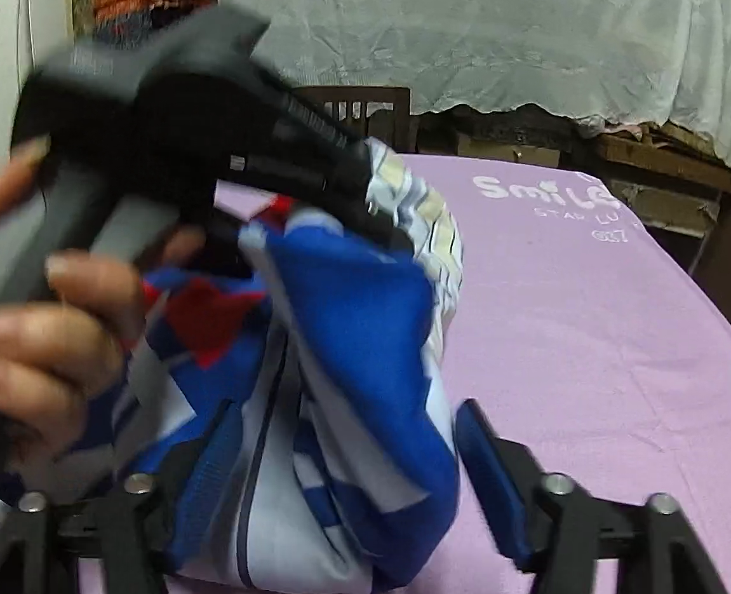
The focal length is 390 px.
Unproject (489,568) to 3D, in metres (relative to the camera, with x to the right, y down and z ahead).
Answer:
(0.055, 0.116, 0.131)

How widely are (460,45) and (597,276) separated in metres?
0.863

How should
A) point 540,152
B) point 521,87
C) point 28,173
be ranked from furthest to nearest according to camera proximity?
point 540,152, point 521,87, point 28,173

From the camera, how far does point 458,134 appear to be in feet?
3.632

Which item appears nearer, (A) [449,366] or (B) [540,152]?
(A) [449,366]

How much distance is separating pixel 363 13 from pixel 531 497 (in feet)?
3.623

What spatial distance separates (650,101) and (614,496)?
1270 mm

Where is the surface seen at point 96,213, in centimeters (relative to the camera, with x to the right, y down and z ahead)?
(-7.5, -2.4, 8.9)

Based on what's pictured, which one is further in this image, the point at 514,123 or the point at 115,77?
the point at 514,123

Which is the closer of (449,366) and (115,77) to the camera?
(115,77)

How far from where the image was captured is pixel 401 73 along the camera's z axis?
0.940m

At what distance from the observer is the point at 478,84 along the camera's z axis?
37.47 inches

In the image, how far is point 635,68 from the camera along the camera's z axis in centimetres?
82.5

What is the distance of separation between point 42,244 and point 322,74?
1.046m

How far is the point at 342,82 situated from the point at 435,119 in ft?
1.034

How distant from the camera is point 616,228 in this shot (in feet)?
1.441

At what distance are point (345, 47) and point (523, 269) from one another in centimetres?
86.8

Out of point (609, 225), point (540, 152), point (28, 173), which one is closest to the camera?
point (28, 173)

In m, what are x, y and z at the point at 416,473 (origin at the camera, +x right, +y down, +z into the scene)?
(0.013, 0.043, 0.088)

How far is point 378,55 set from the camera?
35.79 inches

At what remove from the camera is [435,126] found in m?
1.117

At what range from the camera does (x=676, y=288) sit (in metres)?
0.331

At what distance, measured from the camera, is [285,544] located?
0.110 metres
